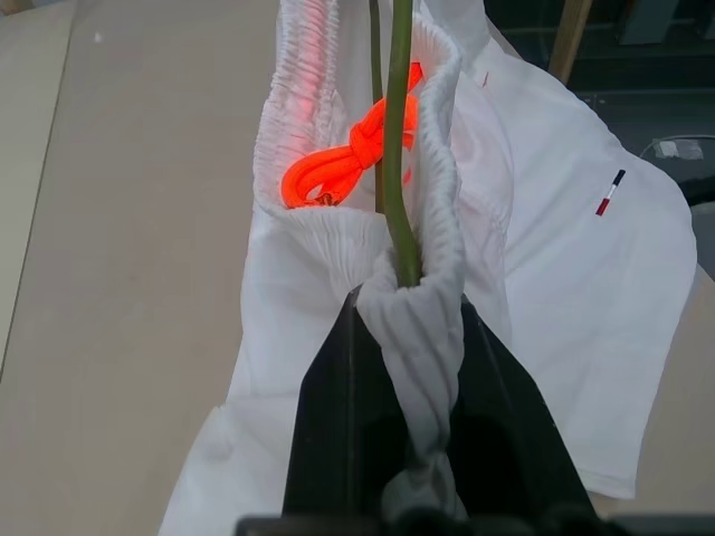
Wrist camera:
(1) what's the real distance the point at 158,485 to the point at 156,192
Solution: 0.204 metres.
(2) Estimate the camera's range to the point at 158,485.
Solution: 0.197 metres.
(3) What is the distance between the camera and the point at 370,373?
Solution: 0.060 metres.
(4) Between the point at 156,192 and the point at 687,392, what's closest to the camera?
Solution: The point at 687,392.
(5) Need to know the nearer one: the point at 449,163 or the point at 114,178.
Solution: The point at 449,163.
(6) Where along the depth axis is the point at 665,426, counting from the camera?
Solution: 0.182 metres.
